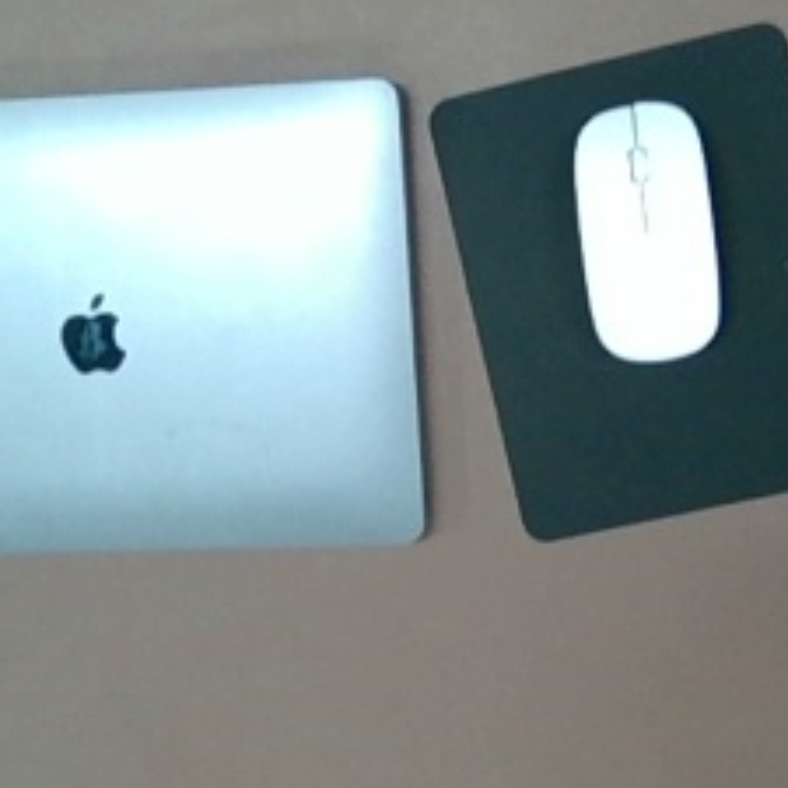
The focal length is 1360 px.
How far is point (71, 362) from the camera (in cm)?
63.1
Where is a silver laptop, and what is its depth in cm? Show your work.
Location: (89, 320)
Opposite edges: (79, 99), (105, 547)
Size in pixels = sqrt((105 - 79)**2 + (547 - 99)**2) = 449 px
Actual size ~ 20.8 cm
Depth = focal length * actual size / size in pixels = 1360 * 20.8 / 449 = 63.0 cm
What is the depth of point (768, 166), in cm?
60.6
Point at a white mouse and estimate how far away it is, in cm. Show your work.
Location: (639, 162)
Opposite edges: (632, 103), (661, 360)
Size in pixels = sqrt((661 - 632)**2 + (360 - 103)**2) = 259 px
Actual size ~ 11.3 cm
Depth = focal length * actual size / size in pixels = 1360 * 11.3 / 259 = 59.3 cm
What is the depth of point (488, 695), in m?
0.651
